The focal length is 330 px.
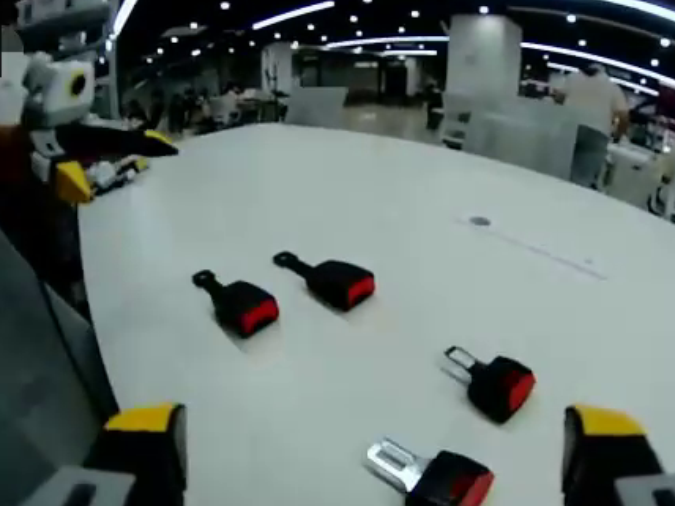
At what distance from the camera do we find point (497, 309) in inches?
14.00

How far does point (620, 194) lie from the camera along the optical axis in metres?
2.05

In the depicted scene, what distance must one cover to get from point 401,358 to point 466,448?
11.0cm

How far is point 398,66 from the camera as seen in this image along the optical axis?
572.9 cm

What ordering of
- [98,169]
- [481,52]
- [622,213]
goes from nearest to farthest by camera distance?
[622,213] < [98,169] < [481,52]

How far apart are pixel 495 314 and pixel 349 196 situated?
0.42 meters

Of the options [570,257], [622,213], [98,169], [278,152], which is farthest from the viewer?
[278,152]

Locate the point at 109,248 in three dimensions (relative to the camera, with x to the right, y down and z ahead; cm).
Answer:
(-42.8, -1.2, 51.5)

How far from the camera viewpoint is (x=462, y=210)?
0.63m

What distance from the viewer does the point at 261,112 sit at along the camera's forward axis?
4.98 m

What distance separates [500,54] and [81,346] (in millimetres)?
6075

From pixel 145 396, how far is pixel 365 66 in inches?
270.10

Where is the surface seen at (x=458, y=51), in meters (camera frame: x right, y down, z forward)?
(2.013, -3.527, 4.700)

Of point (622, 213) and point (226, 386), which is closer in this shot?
point (226, 386)

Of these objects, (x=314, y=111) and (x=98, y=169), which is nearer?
(x=98, y=169)

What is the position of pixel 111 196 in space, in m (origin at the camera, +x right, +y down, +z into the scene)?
(-0.666, -0.169, 0.799)

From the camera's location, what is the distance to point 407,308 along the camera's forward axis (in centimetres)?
36.6

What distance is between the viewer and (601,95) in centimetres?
171.3

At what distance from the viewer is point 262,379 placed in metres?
0.28

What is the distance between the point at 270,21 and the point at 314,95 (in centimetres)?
527.3

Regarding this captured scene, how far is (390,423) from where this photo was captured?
0.24 metres

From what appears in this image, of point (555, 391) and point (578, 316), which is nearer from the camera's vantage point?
point (555, 391)

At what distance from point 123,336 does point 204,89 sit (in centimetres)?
678.8
